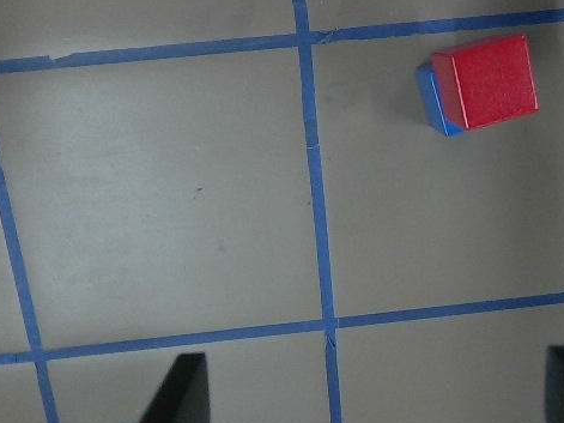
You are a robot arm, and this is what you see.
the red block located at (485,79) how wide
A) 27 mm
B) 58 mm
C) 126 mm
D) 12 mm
B
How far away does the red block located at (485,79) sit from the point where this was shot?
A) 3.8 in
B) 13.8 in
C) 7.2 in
B
